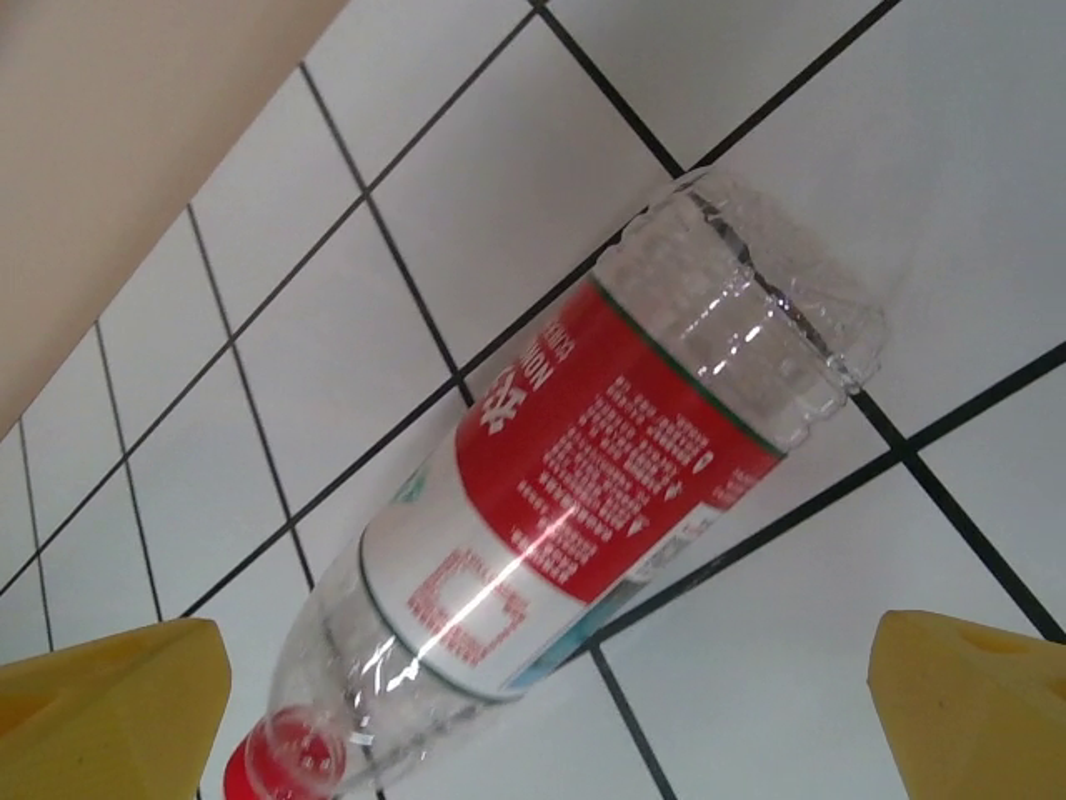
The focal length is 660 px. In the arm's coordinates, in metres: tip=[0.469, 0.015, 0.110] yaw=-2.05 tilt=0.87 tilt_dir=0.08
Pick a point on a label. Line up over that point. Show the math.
Label: at (597, 459)
Where the gripper would land: (743, 608)
Error right in the image ≈ -0.008 m
Error up in the image ≈ 0.033 m
Image right, in the arm's axes = (cos(yaw), sin(yaw)) = (cos(-2.05), sin(-2.05)) = (-0.461, -0.887)
Image up, in the arm's axes = (-sin(yaw), cos(yaw)) = (0.887, -0.461)
Move = error right · image right + error up · image up = -0.008 · (-0.461, -0.887) + 0.033 · (0.887, -0.461) = (0.033, -0.008) m
Target = tip + move = (0.469, 0.015) + (0.033, -0.008) = (0.502, 0.007) m
Length of the move = √(0.033² + (-0.008)²) = 0.034 m
Lined up to begin with (within 0.02 m)? 0.034 ≥ 0.02, so no
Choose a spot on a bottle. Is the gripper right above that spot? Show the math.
Bottle: at (717, 334)
Where the gripper would land: (743, 608)
Error right in the image ≈ 0.016 m (as if seen from straight overhead; perspective puts the point's pixel left of the landing spot)
Error up in the image ≈ 0.056 m
Image right, in the arm's axes = (cos(yaw), sin(yaw)) = (cos(-2.05), sin(-2.05)) = (-0.461, -0.887)
Image up, in the arm's axes = (-sin(yaw), cos(yaw)) = (0.887, -0.461)
Move = error right · image right + error up · image up = 0.016 · (-0.461, -0.887) + 0.056 · (0.887, -0.461) = (0.042, -0.040) m
Target = tip + move = (0.469, 0.015) + (0.042, -0.040) = (0.511, -0.025) m
Length of the move = √(0.042² + (-0.040)²) = 0.058 m
Lined up (within 0.02 m)? 0.058 ≥ 0.02, so no
